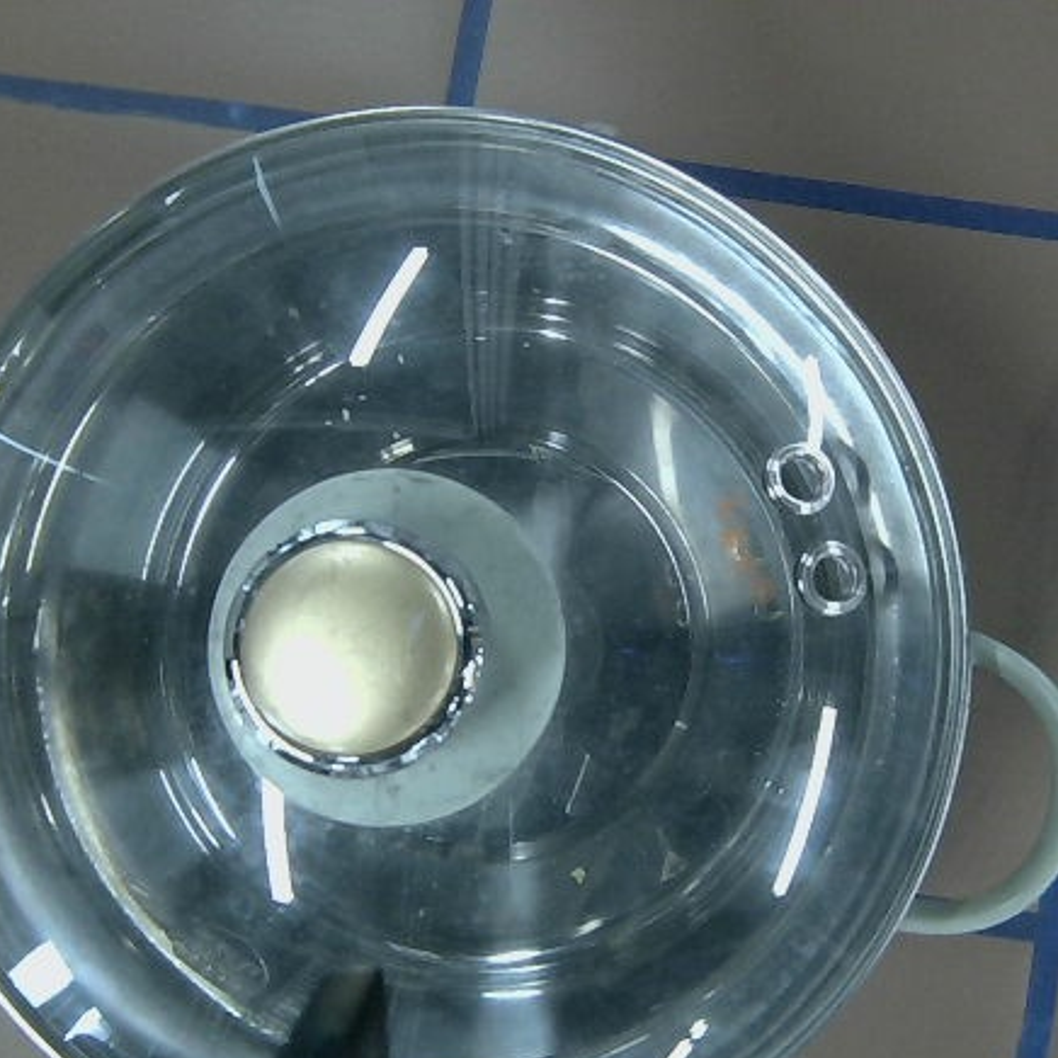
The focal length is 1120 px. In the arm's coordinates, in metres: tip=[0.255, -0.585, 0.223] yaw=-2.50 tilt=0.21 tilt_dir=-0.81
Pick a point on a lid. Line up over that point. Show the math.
Lid: at (425, 566)
Spot straight below the gripper: (700, 850)
Gap right in the picture: about -0.049 m
Gap up in the picture: about 0.067 m
Picture right, in the arm's axes = (cos(yaw), sin(yaw)) = (cos(-2.50), sin(-2.50)) = (-0.801, -0.598)
Picture up, in the arm's axes = (-sin(yaw), cos(yaw)) = (0.598, -0.801)
Move = gap right * picture right + gap up * picture up = -0.049 * (-0.801, -0.598) + 0.067 * (0.598, -0.801) = (0.079, -0.024) m
Goal = tip + move = (0.255, -0.585) + (0.079, -0.024) = (0.334, -0.609) m
Distance to move = sqrt(0.079^2 + (-0.024)^2) = 0.083 m
Lined up before the move (within 0.02 m)? 0.083 >= 0.02, so no
